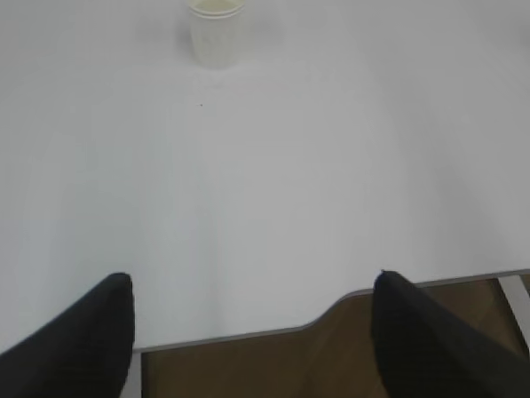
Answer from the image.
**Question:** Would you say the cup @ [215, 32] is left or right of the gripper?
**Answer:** left

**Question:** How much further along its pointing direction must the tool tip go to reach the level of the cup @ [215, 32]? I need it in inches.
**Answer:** 16.1 inches

